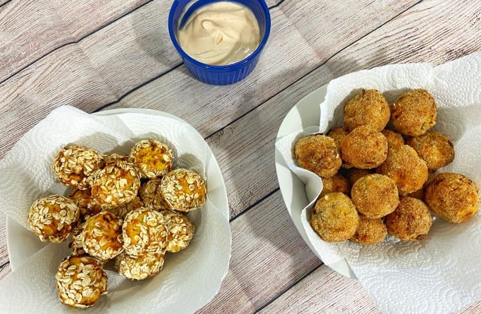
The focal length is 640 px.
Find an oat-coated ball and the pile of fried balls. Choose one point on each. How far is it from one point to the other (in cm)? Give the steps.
Oat-coated ball: at (80, 281), depth ≈ 50.3 cm
Pile of fried balls: at (385, 172), depth ≈ 54.4 cm
Difference across the image ≈ 26.1 cm
Depth difference = 54.4 - 50.3 = 4.1 cm
Total distance = √(difference across the image² + depth difference²) = √(26.1² + 4.1²) = 26.4 cm
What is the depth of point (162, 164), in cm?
54.5
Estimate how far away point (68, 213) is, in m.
0.522
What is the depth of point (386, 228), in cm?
54.4
